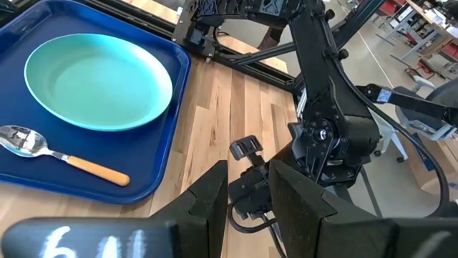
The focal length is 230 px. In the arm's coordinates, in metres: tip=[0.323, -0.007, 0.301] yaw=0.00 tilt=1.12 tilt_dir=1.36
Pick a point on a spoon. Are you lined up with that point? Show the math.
Spoon: at (93, 168)
Spot straight below the gripper: below the image
Error right in the image ≈ -0.123 m
Error up in the image ≈ 0.142 m
Image right, in the arm's axes = (cos(yaw), sin(yaw)) = (cos(0.00), sin(0.00)) = (1.000, 0.000)
Image up, in the arm's axes = (-sin(yaw), cos(yaw)) = (0.000, 1.000)
Move = error right × image right + error up × image up = -0.123 × (1.000, 0.000) + 0.142 × (0.000, 1.000) = (-0.123, 0.142) m
Target = tip + move = (0.323, -0.007) + (-0.123, 0.142) = (0.200, 0.135) m
Length of the move = √((-0.123)² + 0.142²) = 0.188 m
Lined up (within 0.02 m)? 0.188 ≥ 0.02, so no
